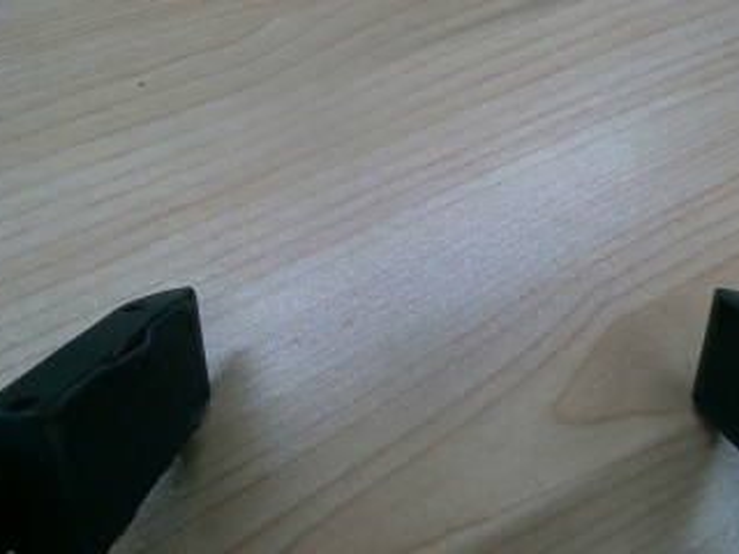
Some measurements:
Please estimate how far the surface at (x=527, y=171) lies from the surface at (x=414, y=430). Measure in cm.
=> 6.7 cm
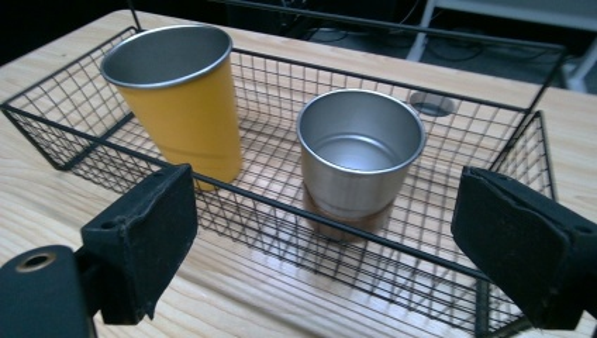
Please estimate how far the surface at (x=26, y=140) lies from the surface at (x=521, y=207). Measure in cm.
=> 41.7 cm
